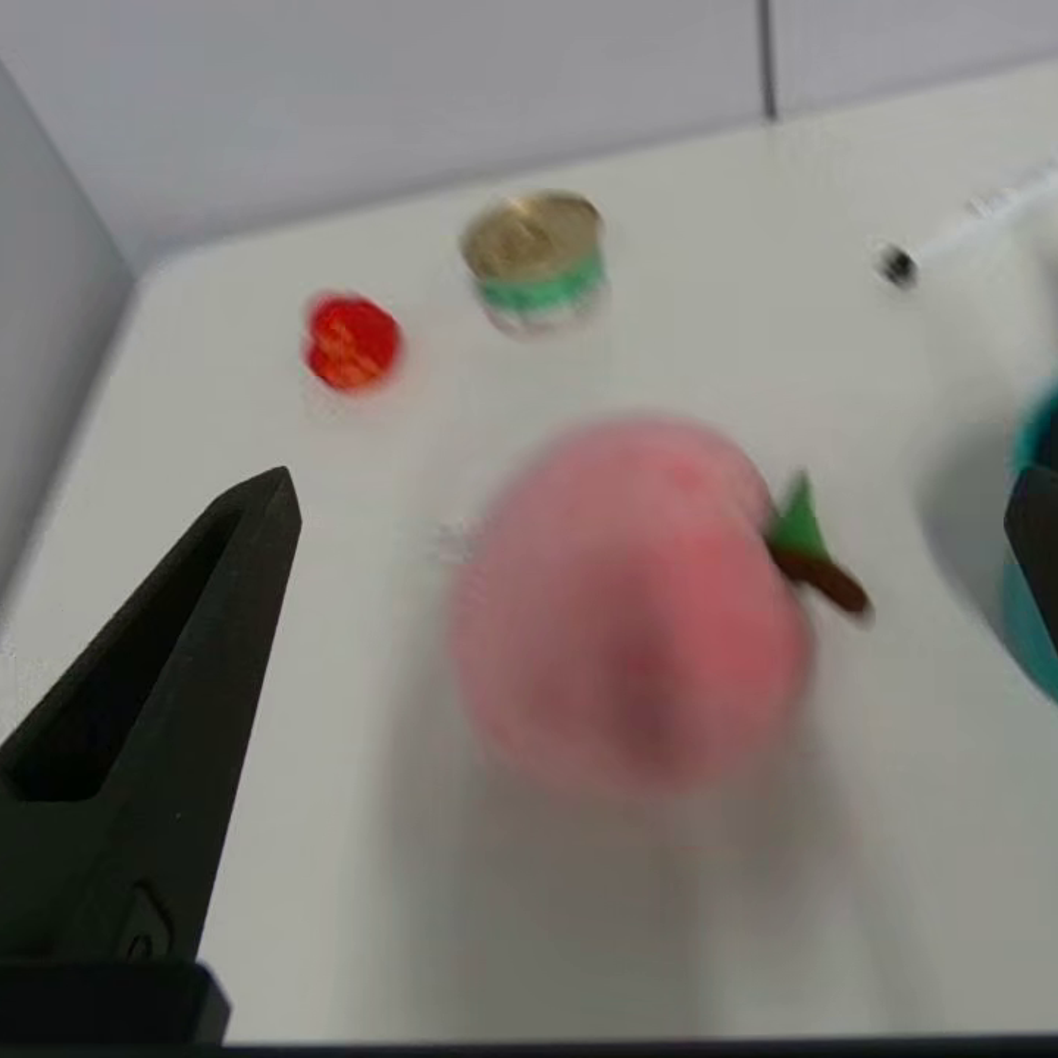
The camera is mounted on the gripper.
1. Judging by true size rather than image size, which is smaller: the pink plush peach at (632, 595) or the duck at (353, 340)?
the duck
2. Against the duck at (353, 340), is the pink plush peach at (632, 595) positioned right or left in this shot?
right
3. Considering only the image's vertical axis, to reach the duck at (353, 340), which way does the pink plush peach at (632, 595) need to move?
up
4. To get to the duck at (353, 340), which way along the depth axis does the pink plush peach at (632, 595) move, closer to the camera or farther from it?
farther
